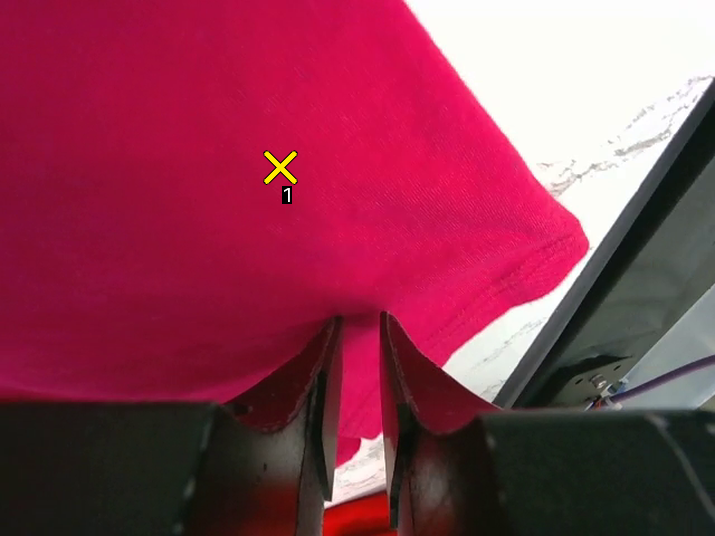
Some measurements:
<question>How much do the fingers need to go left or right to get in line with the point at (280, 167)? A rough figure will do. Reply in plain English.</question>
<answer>2 cm to the left to line up with the point at (280, 167).</answer>
